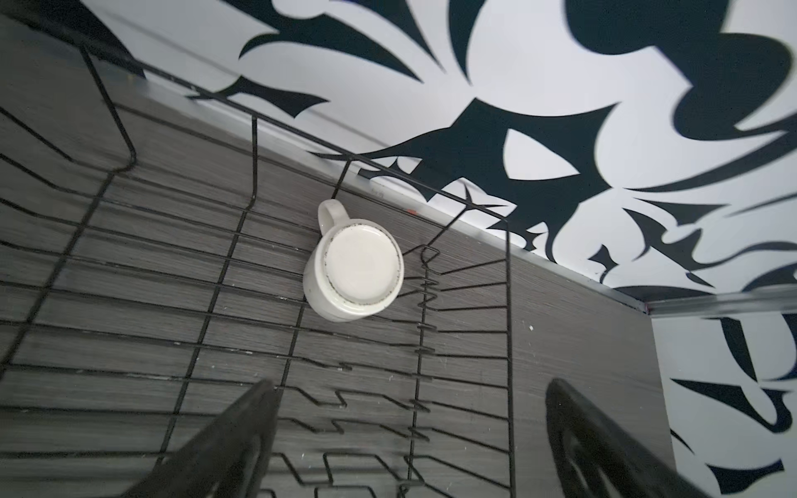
Prompt: To put the dish rack at pixel 399,428 at the white mug, which way in the frame must it move? Answer with up or down.
Response: up

Prompt: fingertips past the white mug after moving the gripper 6.4 cm forward? Yes or no?
Response: no

Prompt: From the camera's perspective, does the hand sit right or left of the white mug?
Response: right

